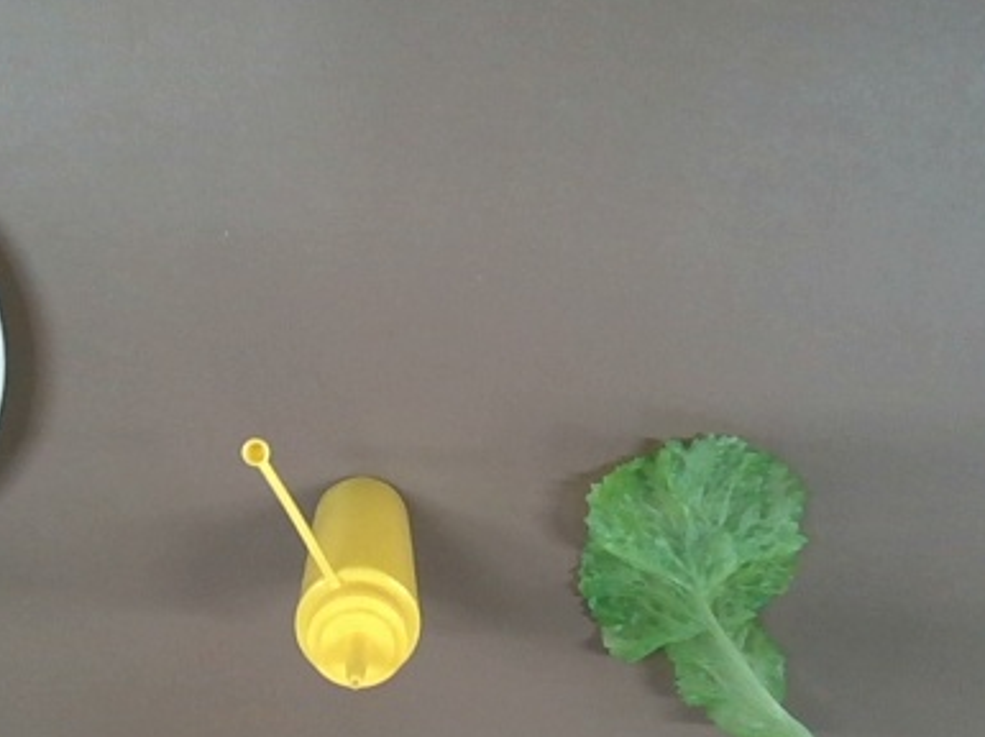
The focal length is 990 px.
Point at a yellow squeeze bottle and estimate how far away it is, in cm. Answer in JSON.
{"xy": [359, 623], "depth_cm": 36.3}
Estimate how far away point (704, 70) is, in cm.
44.2
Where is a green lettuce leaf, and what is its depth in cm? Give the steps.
Pixel: (694, 541)
Opposite edges: (688, 444), (698, 705)
Span in pixels = sqrt((698 - 688)^2 + (705 - 444)^2) = 261 px
Actual span ≈ 13.6 cm
Depth = focal length * actual span / span in pixels = 990 * 13.6 / 261 = 51.6 cm
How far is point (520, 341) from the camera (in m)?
0.481
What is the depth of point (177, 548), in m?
0.517
